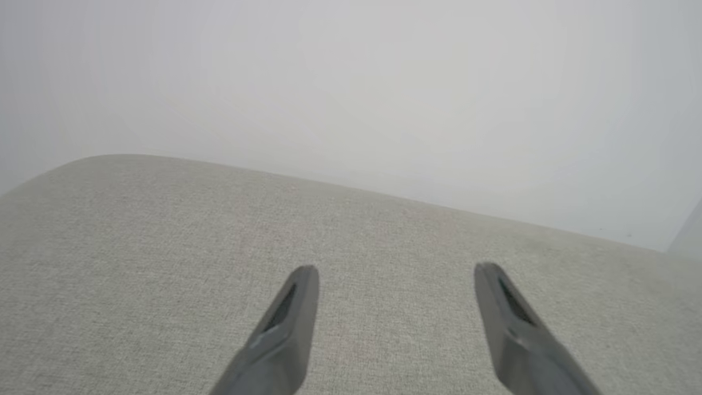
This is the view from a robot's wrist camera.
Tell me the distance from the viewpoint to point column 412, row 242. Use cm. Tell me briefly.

It's 40.9 centimetres away.

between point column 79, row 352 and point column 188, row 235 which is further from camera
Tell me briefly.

Point column 188, row 235 is the more distant one.

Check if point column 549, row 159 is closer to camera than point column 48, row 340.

No.

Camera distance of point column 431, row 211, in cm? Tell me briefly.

I'd estimate 49.8 centimetres.

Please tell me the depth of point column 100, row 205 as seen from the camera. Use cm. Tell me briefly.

Its depth is about 40.7 centimetres.

